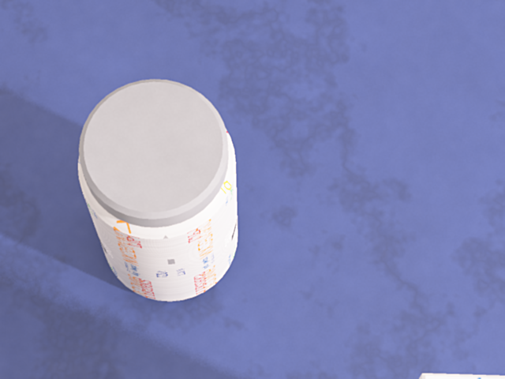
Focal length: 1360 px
I'm checking: the jar near (161, 188) further than 1000 mm from the camera?
(1) No
(2) Yes
(1) No

Estimate how far from the lens the point at (112, 254) is.
(1) 582 mm
(2) 2111 mm
(3) 1108 mm
(1) 582 mm

which is deeper the point at (114, 70) or the point at (144, 260)
(1) the point at (114, 70)
(2) the point at (144, 260)
(1) the point at (114, 70)

Range to the point at (148, 247)?
(1) 276 mm
(2) 541 mm
(2) 541 mm

Is the separation between the point at (309, 234) and the camera under 1000 mm?
(1) Yes
(2) No
(1) Yes

Depth to the point at (239, 55), please.
(1) 320 mm
(2) 1392 mm
(3) 668 mm
(3) 668 mm

Find the depth of the point at (181, 299).
(1) 1318 mm
(2) 621 mm
(3) 293 mm
(2) 621 mm

